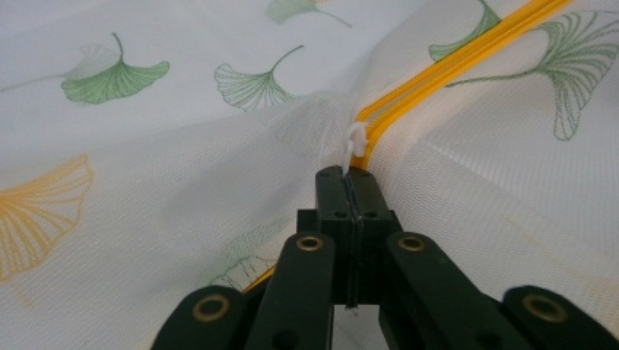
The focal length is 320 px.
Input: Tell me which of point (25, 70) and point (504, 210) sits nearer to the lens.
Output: point (504, 210)
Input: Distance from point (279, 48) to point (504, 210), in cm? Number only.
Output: 14.1
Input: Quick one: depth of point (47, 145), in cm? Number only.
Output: 14.0
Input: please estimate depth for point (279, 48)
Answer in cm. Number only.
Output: 18.2
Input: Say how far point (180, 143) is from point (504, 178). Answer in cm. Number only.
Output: 13.0
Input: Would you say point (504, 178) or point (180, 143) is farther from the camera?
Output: point (180, 143)
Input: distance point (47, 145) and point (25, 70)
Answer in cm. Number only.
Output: 6.2
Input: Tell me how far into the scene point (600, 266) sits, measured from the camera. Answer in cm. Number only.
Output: 9.2
